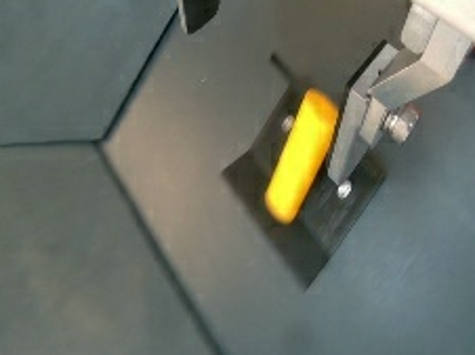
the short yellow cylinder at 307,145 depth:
27.1 cm
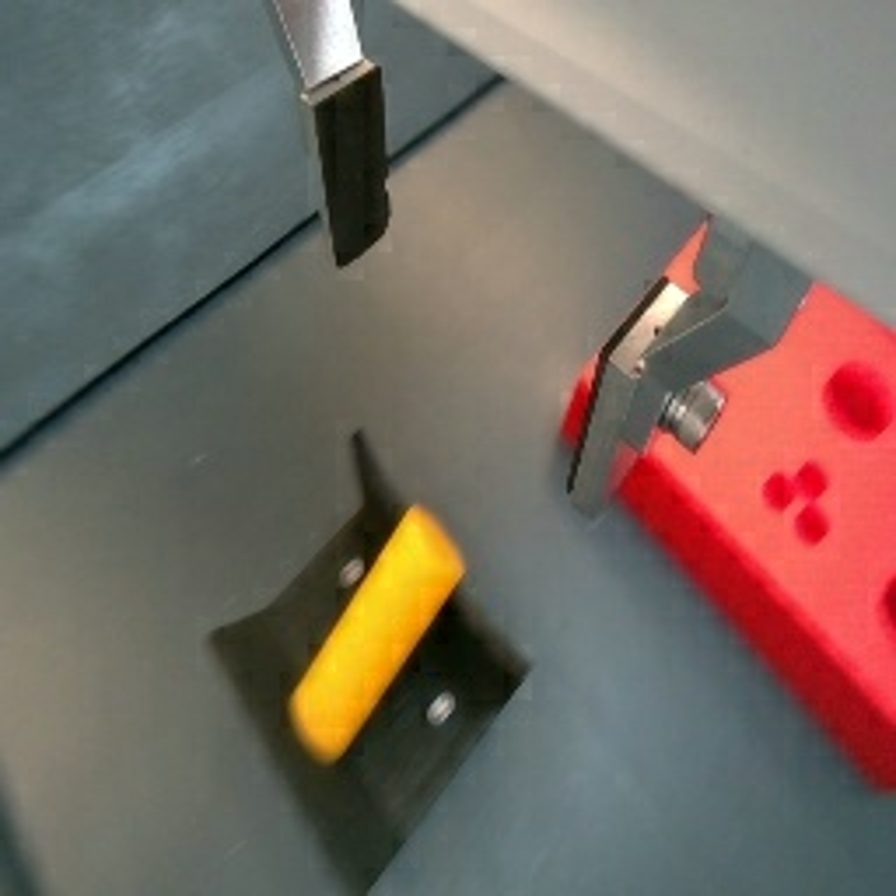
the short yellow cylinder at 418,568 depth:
24.6 cm
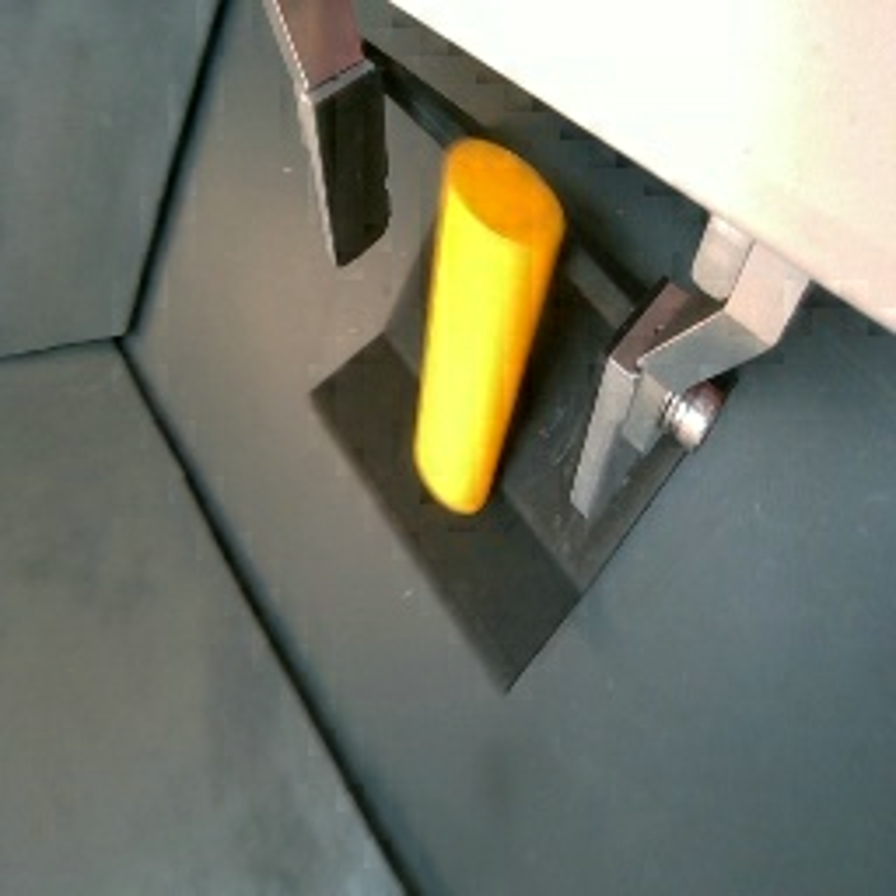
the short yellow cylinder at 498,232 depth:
12.9 cm
